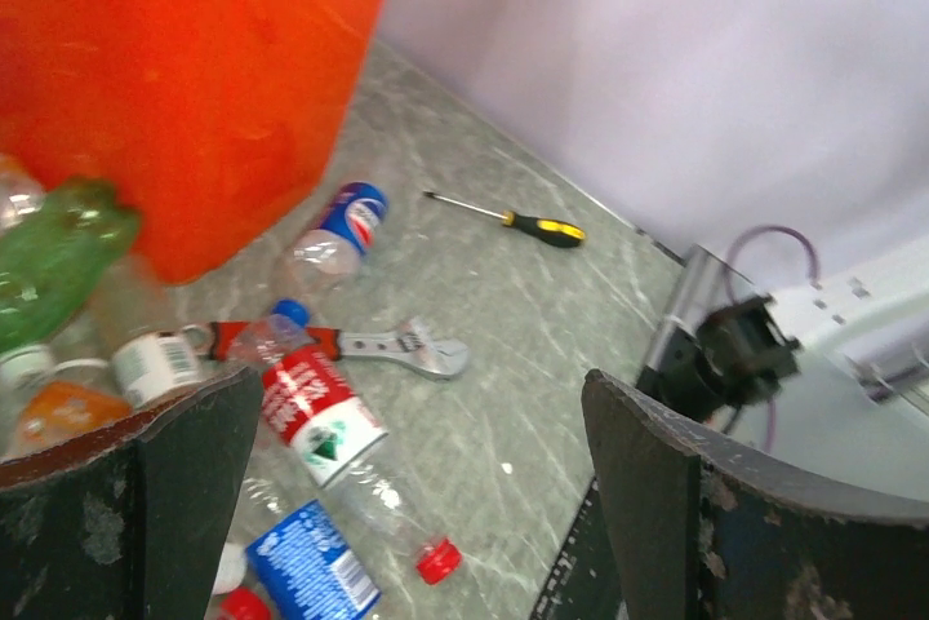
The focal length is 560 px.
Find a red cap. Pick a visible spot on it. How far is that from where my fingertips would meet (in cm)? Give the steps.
Where the fingertips would meet: pixel (419, 379), depth: about 14.9 cm
Red cap: pixel (441, 561), depth: about 38.7 cm
Ahead = object depth - fingertip depth = 38.7 - 14.9 = 23.8 cm
Right of the fingertips: about 0.6 cm
Down from the fingertips: about 15.5 cm
Total distance = sqrt(ahead^2 + right^2 + down^2) = sqrt(23.8^2 + 0.6^2 + 15.5^2) = 28.4 cm
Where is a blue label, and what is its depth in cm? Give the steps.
Location: (354, 213)
Edges: (332, 199), (377, 226)
Apparent span = sqrt((377 - 332)^2 + (226 - 199)^2) = 52 px
Physical span: about 4.8 cm
Distance = focal length * physical span / apparent span = 560 * 4.8 / 52 = 51.7 cm
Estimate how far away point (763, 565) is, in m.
0.07
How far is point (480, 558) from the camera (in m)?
0.44
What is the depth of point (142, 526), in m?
0.09
